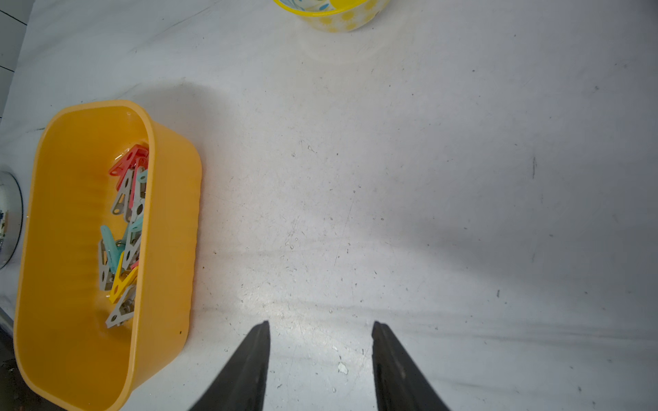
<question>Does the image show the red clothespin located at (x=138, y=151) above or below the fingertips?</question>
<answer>above</answer>
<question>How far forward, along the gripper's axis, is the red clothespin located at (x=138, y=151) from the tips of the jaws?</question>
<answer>20 cm</answer>
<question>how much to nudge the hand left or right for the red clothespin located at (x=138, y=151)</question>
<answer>left: 22 cm</answer>
